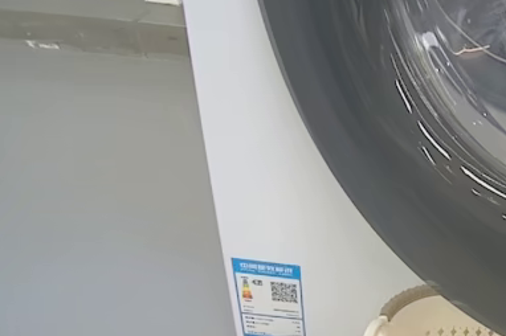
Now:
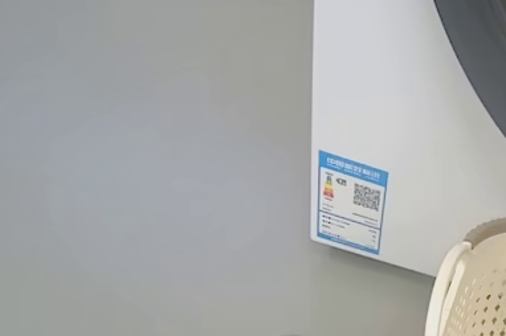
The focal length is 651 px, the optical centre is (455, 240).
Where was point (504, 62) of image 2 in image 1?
[382, 147]
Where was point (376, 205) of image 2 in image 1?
[295, 298]
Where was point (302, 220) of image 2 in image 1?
[225, 324]
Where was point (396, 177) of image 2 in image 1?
[307, 269]
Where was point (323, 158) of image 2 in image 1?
[236, 263]
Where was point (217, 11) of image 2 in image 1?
[114, 141]
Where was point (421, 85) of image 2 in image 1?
[314, 179]
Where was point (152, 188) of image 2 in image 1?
[72, 323]
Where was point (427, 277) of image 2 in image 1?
out of view
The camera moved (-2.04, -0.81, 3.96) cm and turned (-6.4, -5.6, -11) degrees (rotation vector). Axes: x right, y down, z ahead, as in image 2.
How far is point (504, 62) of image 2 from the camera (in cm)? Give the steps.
In image 1: (382, 147)
Lens distortion: small
With the camera's turn undone = (382, 147) rotated by (6.4, 5.6, 11) degrees = (471, 66)
Disparity in x = 471 - 504 = -33 px
Pixels from centre = 471 - 455 = 16 px
Depth = (focal length * move right - pixels from centre * move ahead) / disparity = (651 * (-2.04) - 16 * 3.96) / (-33) = (-1328.04 - 63.36) / (-33) = -1391.4 / (-33) = 42.2 cm
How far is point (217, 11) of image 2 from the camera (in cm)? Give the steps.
In image 1: (114, 141)
Lens distortion: small
With the camera's turn undone = (114, 141) rotated by (6.4, 5.6, 11) degrees = (214, 14)
Disparity in x = 214 - 217 = -3 px, too small to triangulate
Depth ≈ 93.7 cm
